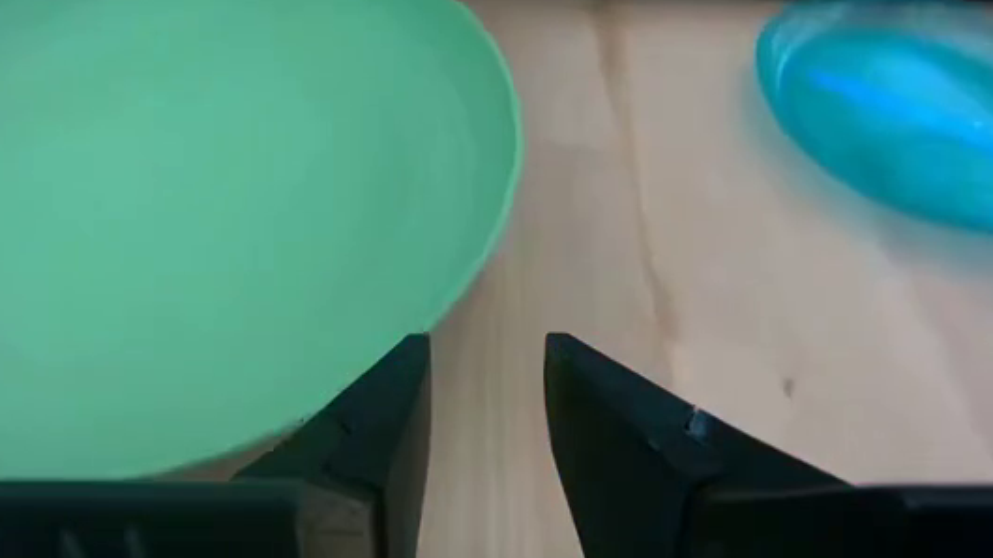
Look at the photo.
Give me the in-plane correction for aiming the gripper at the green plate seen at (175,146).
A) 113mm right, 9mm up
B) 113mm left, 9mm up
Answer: B) 113mm left, 9mm up
